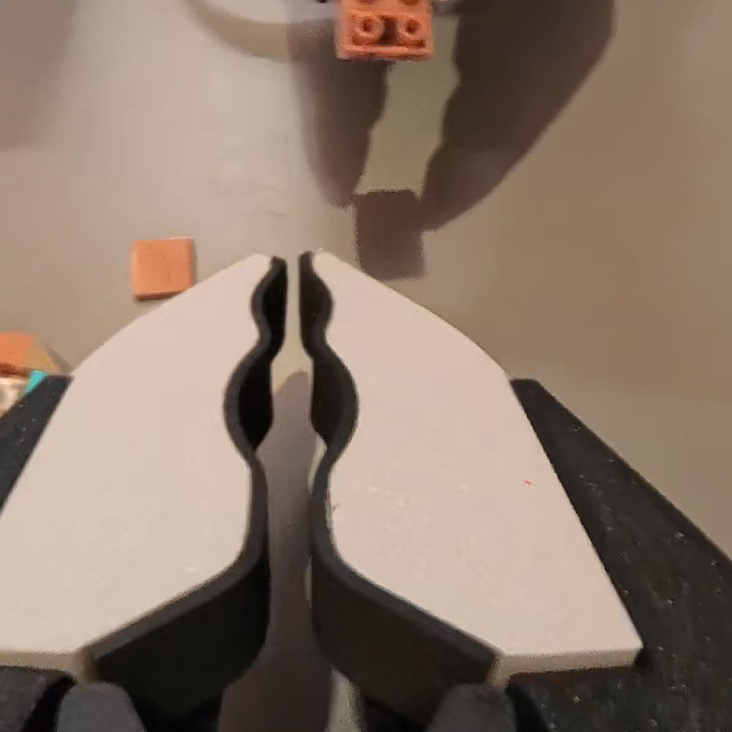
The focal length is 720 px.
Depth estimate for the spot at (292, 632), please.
About 162 mm
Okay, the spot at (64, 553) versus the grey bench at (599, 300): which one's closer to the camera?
The spot at (64, 553)
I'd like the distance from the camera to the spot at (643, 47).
About 217 mm
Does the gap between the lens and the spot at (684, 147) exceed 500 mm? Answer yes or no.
No
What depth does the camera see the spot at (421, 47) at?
About 129 mm
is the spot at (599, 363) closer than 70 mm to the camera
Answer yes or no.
No
